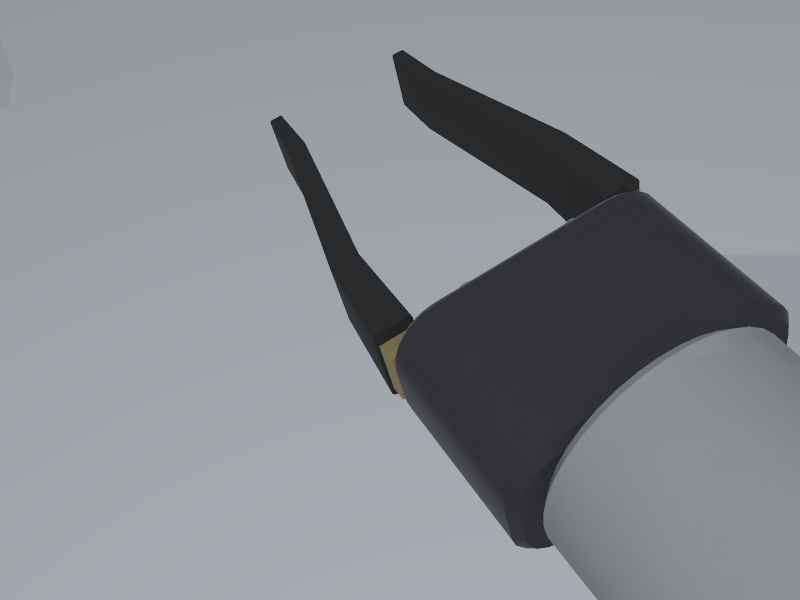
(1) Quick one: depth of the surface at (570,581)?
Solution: 19.3 inches
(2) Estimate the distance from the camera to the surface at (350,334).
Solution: 22.3 inches
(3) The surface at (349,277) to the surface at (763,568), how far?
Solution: 5.4 inches
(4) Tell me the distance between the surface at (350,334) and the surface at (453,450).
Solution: 12.2 inches
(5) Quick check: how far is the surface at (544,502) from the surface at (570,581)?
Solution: 10.4 inches
